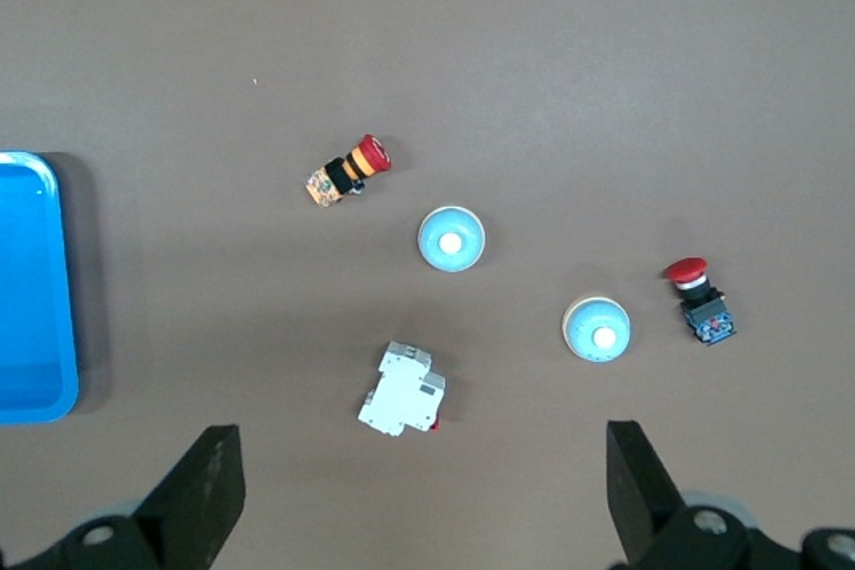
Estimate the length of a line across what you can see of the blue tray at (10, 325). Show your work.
Physical size ≈ 26.1 cm
Edges: (13, 152), (13, 421)
Size in pixels = 421 - 152 = 269 px
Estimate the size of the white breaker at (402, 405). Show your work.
Physical size ≈ 8.4 cm
Edges: (390, 435), (425, 352)
Size in pixels = sqrt((425 - 390)^2 + (435 - 352)^2) = 90 px
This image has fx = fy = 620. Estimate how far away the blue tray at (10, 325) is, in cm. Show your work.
Depth = focal length * physical size / size in pixels = 620 * 26.1 / 269 = 60.2 cm
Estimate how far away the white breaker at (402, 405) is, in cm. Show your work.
Depth = focal length * physical size / size in pixels = 620 * 8.4 / 90 = 57.9 cm
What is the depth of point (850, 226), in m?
0.60
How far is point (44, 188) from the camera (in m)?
0.60
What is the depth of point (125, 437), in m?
0.63
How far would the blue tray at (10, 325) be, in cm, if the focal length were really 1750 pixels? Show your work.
Depth = focal length * physical size / size in pixels = 1750 * 26.1 / 269 = 169.8 cm
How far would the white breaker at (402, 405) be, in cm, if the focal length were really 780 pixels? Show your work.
Depth = focal length * physical size / size in pixels = 780 * 8.4 / 90 = 72.8 cm
